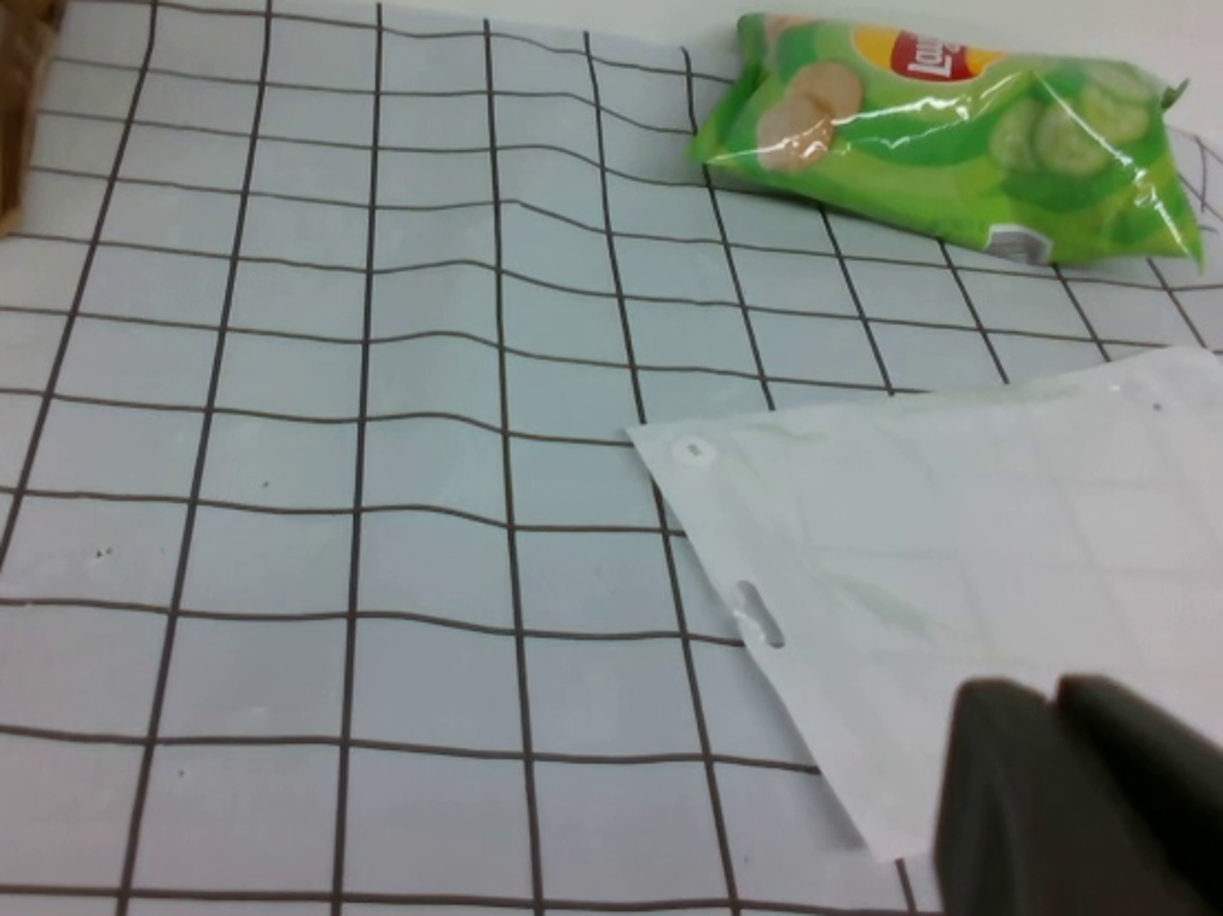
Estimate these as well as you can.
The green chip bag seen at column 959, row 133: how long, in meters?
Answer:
about 0.209 m
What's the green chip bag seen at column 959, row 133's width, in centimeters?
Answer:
about 8.6 cm
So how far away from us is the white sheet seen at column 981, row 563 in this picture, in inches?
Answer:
about 18.4 in
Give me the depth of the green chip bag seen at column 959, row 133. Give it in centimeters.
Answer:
about 61.7 cm
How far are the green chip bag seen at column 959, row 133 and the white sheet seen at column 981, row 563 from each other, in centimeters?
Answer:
about 23.8 cm
